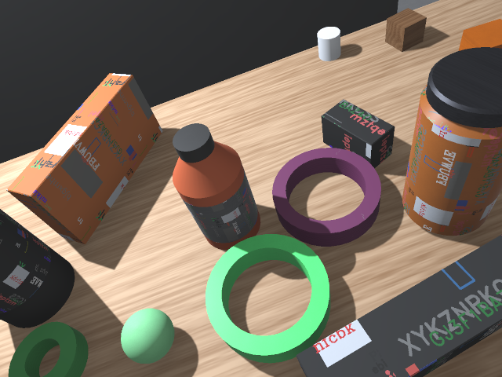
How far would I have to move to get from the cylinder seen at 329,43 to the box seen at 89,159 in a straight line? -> Roughly 333 mm
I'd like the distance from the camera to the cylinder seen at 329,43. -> Roughly 496 mm
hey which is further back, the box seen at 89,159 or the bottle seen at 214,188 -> The box
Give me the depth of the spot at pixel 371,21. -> Roughly 855 mm
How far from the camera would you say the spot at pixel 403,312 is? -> Roughly 262 mm
